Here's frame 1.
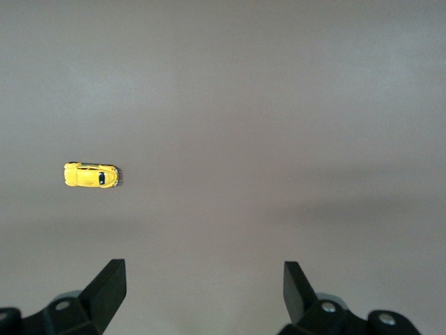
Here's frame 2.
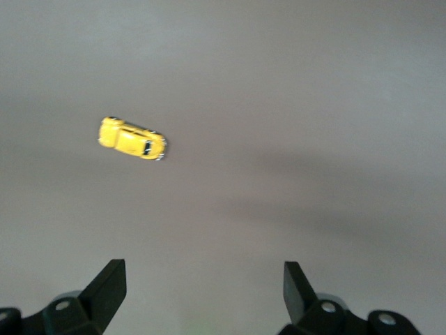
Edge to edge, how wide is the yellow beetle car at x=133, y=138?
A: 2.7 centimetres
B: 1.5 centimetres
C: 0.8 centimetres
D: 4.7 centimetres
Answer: D
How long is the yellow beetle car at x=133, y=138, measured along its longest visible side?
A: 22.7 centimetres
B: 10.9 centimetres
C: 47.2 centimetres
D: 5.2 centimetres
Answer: B
